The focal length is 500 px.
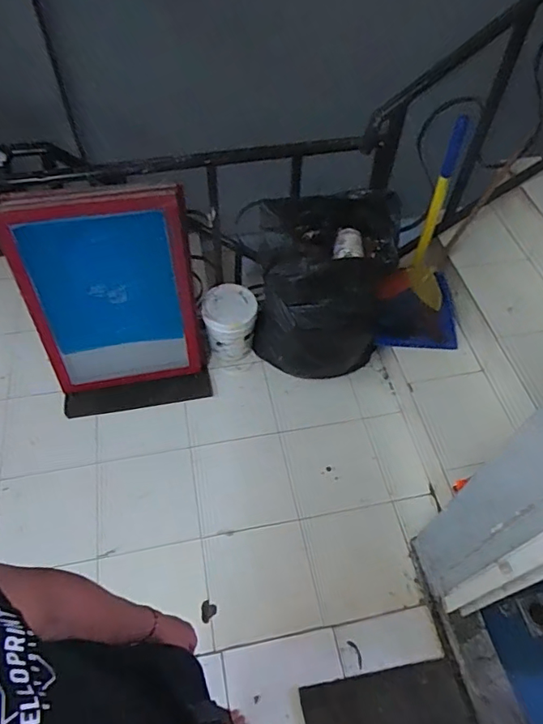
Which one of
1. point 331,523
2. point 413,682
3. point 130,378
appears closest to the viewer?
point 413,682

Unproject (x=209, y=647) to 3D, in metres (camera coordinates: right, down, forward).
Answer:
(-0.177, 0.814, 1.419)

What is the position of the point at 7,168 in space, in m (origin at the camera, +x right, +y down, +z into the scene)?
(-0.830, -0.611, 1.568)

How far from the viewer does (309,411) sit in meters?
1.874

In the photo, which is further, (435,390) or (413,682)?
(435,390)

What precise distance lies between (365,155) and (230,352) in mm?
887

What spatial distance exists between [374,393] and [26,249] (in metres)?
1.291

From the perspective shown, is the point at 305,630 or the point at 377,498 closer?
the point at 305,630

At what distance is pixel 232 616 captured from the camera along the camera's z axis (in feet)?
4.841

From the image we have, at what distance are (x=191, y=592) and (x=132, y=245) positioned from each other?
1.092 m

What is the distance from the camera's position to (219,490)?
173.4 centimetres

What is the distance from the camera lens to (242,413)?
6.171 feet

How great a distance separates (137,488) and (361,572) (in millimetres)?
801

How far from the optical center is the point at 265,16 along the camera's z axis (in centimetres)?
74.2

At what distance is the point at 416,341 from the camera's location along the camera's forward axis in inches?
72.70

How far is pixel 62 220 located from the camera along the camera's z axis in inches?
57.27

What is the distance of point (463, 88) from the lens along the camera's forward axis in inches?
55.07

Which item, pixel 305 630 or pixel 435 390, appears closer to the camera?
pixel 305 630

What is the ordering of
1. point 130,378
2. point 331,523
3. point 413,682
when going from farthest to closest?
point 130,378 > point 331,523 > point 413,682

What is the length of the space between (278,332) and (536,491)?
102.6 cm

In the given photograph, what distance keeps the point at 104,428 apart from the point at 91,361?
0.850 ft

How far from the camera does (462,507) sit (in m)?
1.174

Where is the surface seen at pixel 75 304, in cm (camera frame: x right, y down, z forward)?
(-65.6, -19.1, 167.0)
